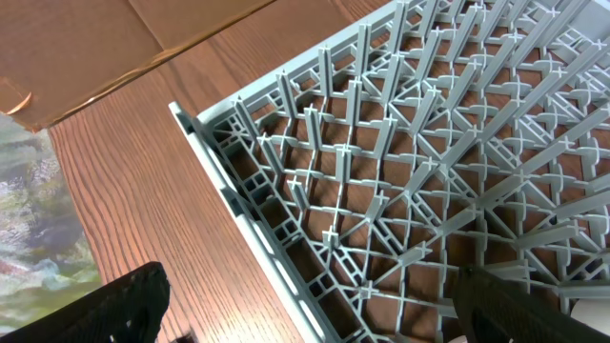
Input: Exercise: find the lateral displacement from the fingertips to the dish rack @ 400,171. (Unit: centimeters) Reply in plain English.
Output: My estimate is 10.8 cm to the right.
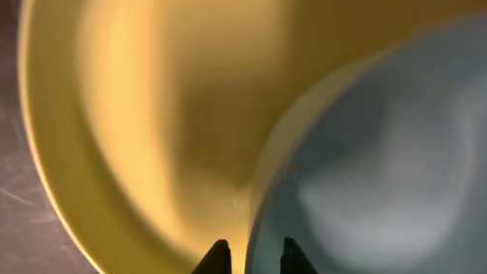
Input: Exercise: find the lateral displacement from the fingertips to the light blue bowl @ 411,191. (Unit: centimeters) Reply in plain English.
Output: My estimate is 6.6 cm to the right.
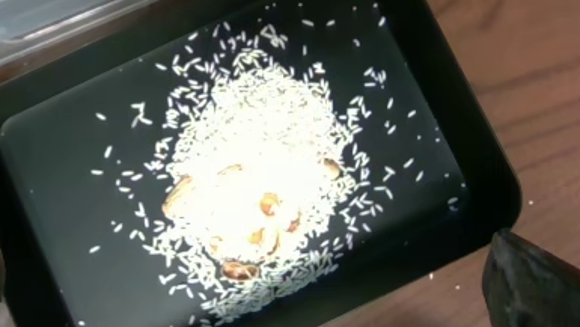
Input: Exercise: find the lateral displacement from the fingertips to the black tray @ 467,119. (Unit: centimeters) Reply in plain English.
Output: My estimate is 12.7 cm to the right.
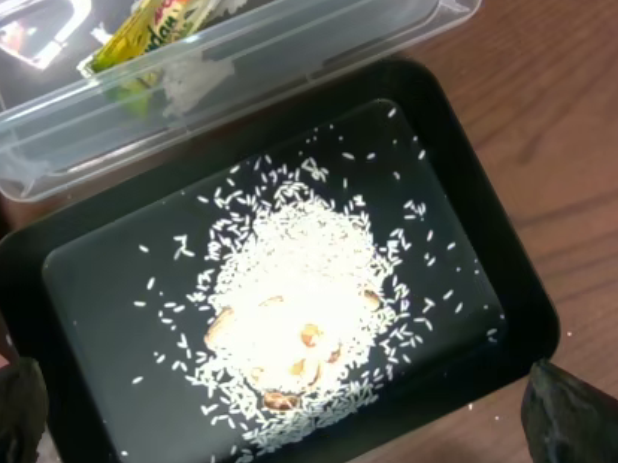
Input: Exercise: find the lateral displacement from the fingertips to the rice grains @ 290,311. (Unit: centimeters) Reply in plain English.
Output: My estimate is 0.6 cm to the right.
